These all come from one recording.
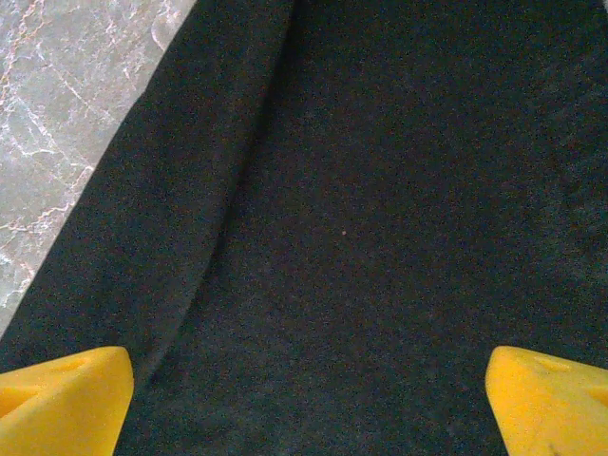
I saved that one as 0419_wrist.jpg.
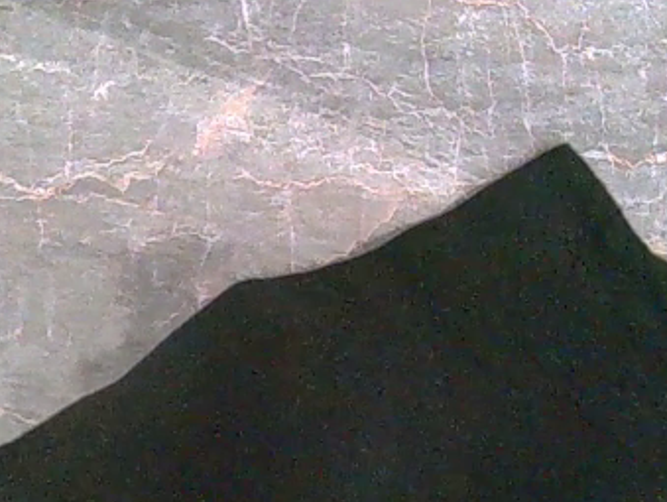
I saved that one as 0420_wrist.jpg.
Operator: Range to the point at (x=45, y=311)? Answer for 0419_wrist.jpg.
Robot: Estimated at 6.6 in.
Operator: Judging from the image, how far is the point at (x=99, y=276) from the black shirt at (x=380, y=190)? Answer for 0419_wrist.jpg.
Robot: approx 4.9 in
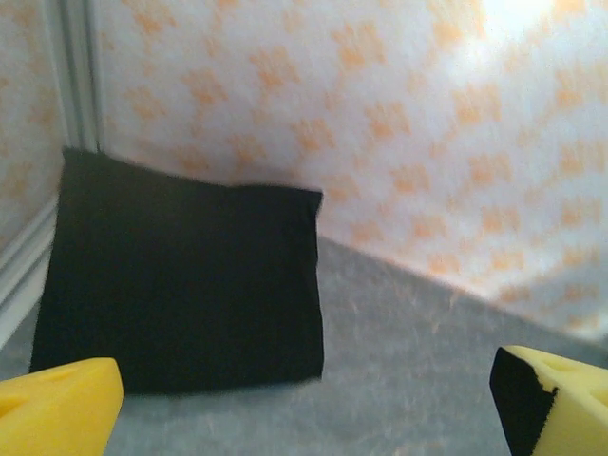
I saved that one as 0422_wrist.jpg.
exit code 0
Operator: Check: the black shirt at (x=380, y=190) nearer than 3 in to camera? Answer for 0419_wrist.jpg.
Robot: no
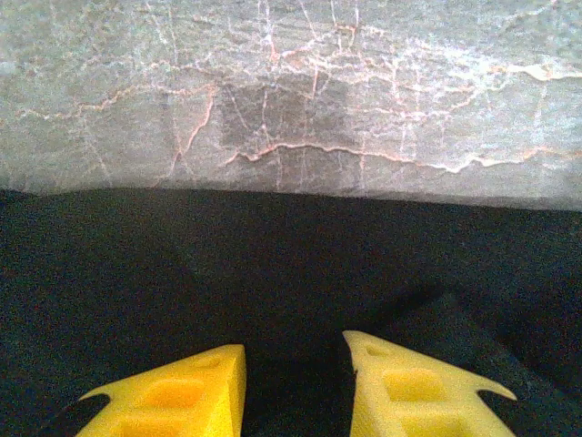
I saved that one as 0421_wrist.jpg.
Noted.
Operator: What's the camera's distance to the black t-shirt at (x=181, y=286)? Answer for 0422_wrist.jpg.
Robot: 14.6 in or so.
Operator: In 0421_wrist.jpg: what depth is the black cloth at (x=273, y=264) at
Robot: Approximately 3.7 in.
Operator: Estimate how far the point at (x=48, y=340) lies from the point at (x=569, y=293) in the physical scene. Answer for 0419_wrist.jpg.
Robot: Somewhere around 8.4 in.
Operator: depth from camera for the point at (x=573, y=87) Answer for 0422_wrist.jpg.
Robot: I'd say 14.3 in.
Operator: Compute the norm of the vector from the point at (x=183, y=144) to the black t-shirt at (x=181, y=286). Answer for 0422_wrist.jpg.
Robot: My estimate is 9.3 in.
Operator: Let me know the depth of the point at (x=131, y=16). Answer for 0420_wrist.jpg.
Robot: 8.1 in or so.
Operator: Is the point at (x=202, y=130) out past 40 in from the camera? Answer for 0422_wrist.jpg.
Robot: no
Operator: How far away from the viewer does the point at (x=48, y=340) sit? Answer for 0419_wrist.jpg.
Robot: Approximately 6.7 in.
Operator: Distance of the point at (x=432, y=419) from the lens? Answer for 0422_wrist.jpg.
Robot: The camera is 19.2 in from the point at (x=432, y=419).
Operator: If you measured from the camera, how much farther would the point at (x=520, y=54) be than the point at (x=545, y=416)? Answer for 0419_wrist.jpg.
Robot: 1.4 in more distance.
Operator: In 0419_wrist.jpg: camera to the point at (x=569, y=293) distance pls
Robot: 4.8 in.
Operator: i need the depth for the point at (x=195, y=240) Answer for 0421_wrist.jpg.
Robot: 3.6 in or so.
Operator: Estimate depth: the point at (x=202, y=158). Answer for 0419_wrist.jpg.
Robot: 5.4 in.
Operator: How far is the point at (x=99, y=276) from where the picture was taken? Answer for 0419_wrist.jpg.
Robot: The camera is 6.2 in from the point at (x=99, y=276).
